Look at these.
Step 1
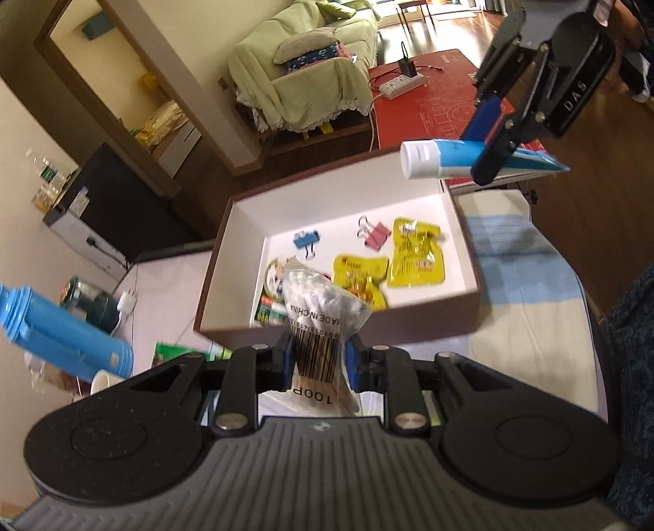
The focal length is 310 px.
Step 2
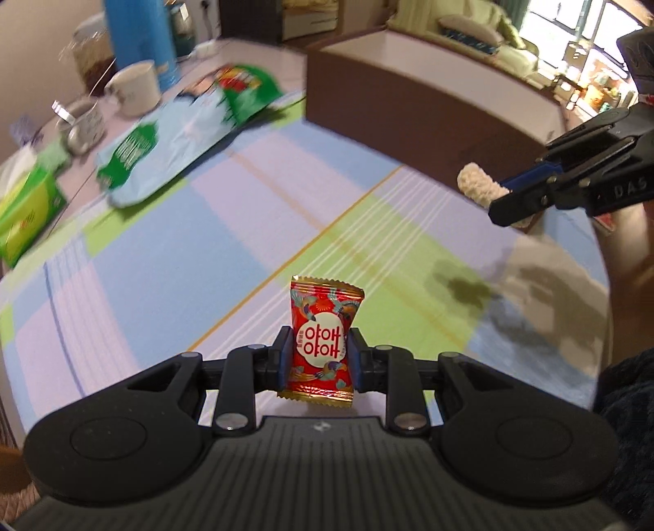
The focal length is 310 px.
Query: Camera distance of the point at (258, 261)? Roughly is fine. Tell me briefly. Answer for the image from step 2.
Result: About 11 inches.
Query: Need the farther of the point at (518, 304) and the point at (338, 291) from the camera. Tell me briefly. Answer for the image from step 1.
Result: The point at (518, 304) is the farther one.
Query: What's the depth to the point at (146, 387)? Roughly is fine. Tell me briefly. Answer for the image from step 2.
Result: About 3 inches from the camera.
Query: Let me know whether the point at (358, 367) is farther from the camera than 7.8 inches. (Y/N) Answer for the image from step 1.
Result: N
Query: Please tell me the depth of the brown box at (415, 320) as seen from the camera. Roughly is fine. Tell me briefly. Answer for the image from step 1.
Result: 12 inches, roughly.
